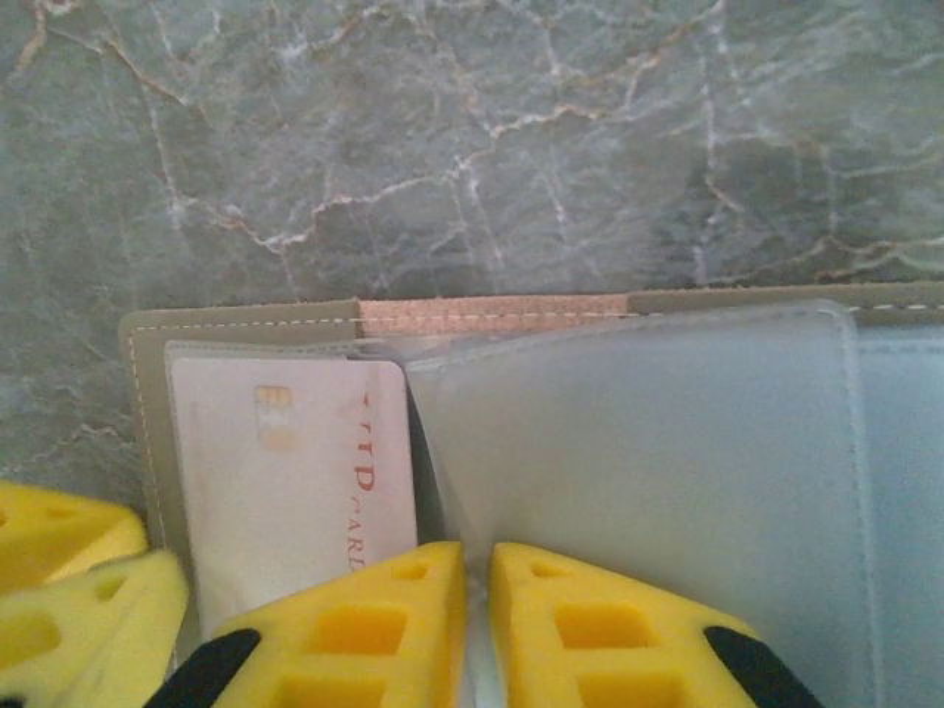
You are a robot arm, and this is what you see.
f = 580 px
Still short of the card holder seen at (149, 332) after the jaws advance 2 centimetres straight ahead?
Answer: yep
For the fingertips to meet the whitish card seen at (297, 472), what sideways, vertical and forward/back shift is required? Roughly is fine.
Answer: 3 centimetres left, 1 centimetre up and 1 centimetre forward
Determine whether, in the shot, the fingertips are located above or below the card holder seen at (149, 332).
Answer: below
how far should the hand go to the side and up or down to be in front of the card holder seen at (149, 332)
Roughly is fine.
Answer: 7 centimetres left and 2 centimetres up
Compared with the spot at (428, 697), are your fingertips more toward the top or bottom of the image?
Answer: top
